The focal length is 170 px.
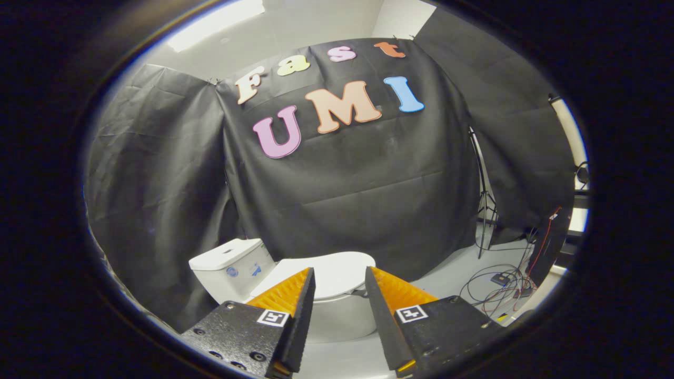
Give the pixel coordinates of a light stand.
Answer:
(483, 205)

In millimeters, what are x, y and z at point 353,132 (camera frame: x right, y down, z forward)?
(55, -346, 786)

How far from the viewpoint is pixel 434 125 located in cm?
73.4

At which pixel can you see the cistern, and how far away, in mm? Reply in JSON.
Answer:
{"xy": [231, 268], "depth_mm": 407}

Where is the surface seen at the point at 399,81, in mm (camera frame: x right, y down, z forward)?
(338, -756, 735)

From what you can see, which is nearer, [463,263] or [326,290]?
[326,290]

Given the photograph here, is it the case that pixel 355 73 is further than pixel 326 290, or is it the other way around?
pixel 355 73

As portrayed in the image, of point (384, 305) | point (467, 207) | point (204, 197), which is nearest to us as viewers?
point (384, 305)

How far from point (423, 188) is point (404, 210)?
0.154 metres

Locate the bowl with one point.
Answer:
(337, 318)

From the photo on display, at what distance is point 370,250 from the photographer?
0.812 m

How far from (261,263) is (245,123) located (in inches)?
35.56

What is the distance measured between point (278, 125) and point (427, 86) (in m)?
0.929

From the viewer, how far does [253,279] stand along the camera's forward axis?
1.542ft

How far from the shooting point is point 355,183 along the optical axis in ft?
2.616

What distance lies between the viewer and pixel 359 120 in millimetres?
772

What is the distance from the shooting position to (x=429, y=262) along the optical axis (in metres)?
0.804

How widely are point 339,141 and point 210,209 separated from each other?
0.778 metres

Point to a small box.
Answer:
[500, 281]

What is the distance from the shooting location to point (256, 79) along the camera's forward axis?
31.51 inches

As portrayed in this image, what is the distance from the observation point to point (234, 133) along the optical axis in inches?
32.97
